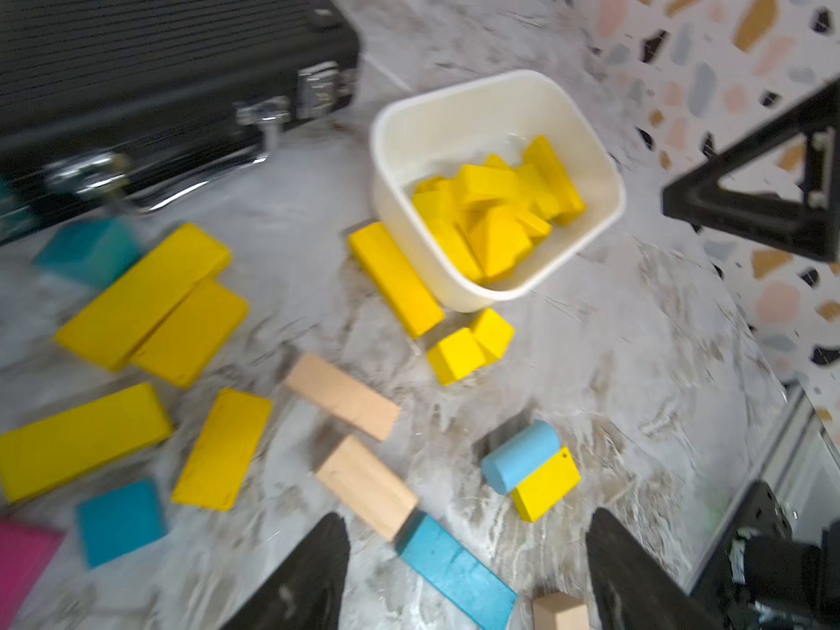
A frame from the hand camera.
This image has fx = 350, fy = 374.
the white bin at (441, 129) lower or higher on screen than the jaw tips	higher
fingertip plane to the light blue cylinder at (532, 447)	14.3 cm
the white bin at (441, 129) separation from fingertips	31.5 cm
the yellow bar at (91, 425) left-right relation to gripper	left
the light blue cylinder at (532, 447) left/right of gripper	right
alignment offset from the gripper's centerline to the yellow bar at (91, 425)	left: 19.2 cm / down: 3.4 cm
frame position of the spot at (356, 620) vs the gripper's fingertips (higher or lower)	lower
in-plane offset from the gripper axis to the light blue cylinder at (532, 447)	right: 5.0 cm / down: 11.4 cm
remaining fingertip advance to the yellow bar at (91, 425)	7.7 cm
